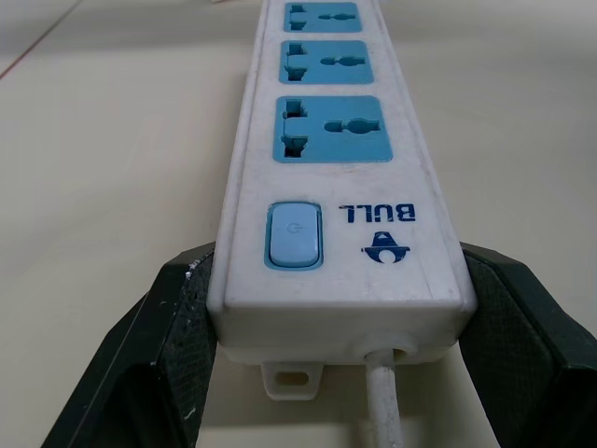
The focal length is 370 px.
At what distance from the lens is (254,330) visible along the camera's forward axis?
0.078 metres

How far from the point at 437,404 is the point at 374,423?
0.078ft

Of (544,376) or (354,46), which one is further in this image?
(354,46)

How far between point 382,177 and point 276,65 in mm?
65

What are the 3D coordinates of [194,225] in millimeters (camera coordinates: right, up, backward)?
(-35, 0, -125)

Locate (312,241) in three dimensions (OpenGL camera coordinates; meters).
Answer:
(0.003, -0.003, -0.080)

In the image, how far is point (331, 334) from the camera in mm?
78

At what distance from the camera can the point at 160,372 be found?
5.8 centimetres

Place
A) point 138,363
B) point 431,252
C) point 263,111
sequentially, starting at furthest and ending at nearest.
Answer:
point 263,111, point 431,252, point 138,363

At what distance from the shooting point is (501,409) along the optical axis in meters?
0.070

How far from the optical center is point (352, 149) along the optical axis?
0.101m

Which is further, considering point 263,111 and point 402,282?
point 263,111

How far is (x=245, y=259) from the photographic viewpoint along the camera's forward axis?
3.09 inches

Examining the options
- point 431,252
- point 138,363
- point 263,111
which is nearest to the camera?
point 138,363

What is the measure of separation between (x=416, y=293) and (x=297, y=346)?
0.094ft

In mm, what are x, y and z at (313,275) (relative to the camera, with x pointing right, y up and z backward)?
(3, -10, -76)

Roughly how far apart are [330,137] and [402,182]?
2.6 cm

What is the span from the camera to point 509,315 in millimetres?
65

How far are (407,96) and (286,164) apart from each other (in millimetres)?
52

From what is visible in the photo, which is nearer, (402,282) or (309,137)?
(402,282)

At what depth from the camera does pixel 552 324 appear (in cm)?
6.0

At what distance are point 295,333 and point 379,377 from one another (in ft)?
0.066

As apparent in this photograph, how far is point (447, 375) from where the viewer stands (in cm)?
9.1
